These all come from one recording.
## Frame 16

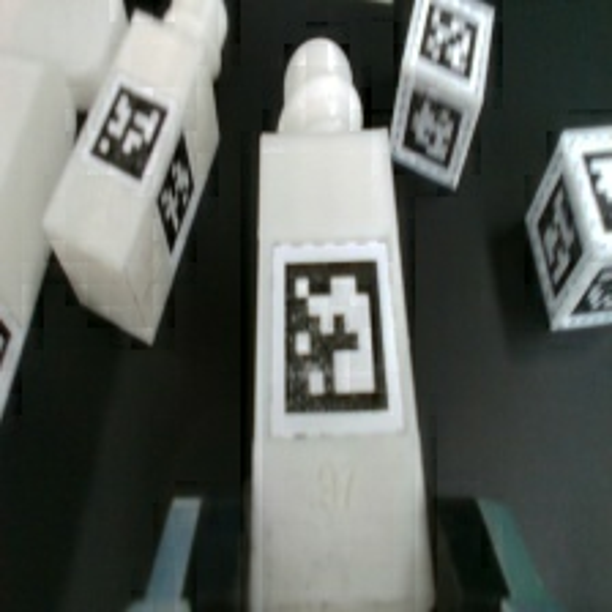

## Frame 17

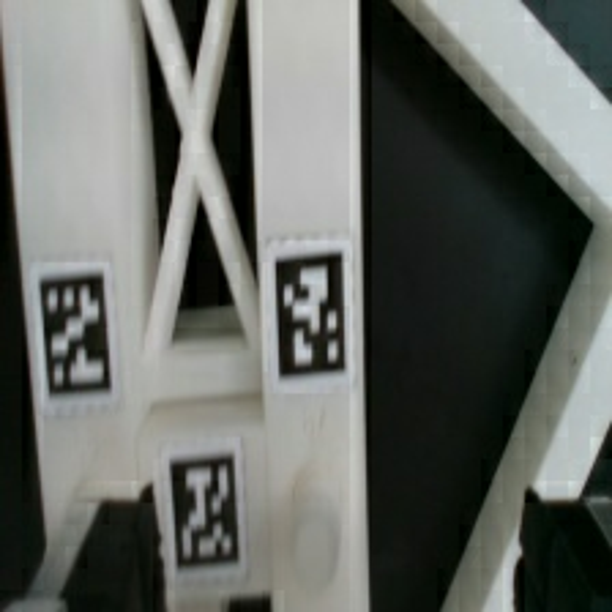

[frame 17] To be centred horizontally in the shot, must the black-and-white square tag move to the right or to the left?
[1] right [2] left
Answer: [1]
